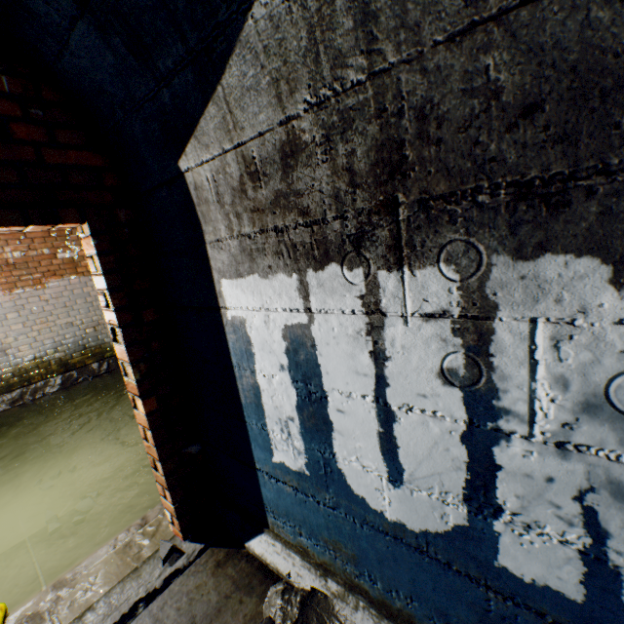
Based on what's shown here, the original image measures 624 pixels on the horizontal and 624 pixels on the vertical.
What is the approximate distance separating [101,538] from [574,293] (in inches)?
134

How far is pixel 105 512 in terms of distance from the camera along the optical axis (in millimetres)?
2912

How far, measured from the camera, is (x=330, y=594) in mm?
1613

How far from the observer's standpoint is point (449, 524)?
3.61 feet

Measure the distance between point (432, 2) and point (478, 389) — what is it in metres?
0.97

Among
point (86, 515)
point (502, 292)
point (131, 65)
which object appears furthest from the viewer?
point (86, 515)

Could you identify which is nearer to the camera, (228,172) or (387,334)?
(387,334)

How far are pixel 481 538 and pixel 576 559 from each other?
25 cm

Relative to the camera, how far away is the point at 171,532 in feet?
7.22

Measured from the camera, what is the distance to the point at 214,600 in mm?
1752

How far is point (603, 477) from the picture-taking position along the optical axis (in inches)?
30.6

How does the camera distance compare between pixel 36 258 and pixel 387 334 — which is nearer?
pixel 387 334

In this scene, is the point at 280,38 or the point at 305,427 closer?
the point at 280,38

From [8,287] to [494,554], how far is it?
673 cm

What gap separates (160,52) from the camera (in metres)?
1.19

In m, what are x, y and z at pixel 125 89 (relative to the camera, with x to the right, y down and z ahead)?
(-0.84, -1.00, 1.40)

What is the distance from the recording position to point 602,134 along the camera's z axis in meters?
0.62

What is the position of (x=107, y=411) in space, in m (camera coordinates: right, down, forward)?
(-3.24, 1.58, 4.94)

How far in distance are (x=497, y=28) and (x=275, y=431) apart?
1.66 m

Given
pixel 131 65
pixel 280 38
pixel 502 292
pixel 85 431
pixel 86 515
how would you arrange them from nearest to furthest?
pixel 502 292 → pixel 280 38 → pixel 131 65 → pixel 86 515 → pixel 85 431

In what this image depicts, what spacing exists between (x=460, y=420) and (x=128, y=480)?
370 centimetres

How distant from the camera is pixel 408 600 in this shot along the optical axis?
4.40 feet

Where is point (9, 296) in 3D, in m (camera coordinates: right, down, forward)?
(-4.77, -0.24, 4.92)
